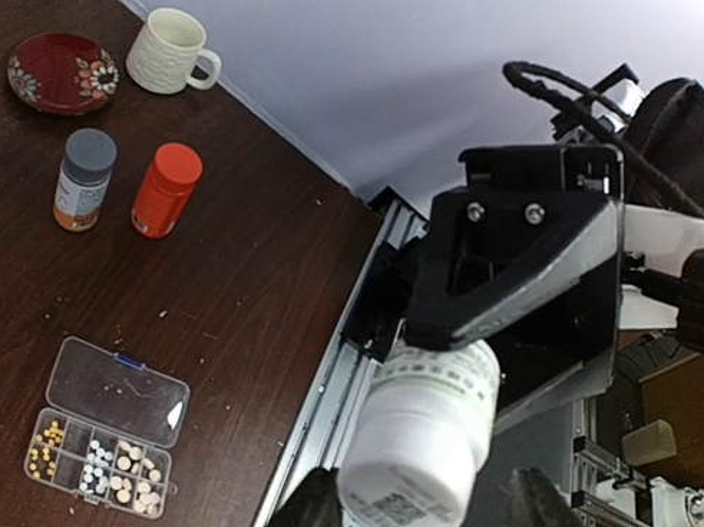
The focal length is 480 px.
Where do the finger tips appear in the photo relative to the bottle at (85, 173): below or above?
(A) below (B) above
A
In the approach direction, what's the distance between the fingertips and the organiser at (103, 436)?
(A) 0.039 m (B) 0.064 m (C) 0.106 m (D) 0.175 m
D
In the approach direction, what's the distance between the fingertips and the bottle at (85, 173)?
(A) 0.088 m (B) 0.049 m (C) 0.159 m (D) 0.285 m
D
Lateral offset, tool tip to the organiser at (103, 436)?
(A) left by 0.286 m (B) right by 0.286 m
A
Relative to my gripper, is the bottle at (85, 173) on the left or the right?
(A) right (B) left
B
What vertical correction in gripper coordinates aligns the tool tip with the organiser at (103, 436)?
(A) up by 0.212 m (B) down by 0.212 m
B
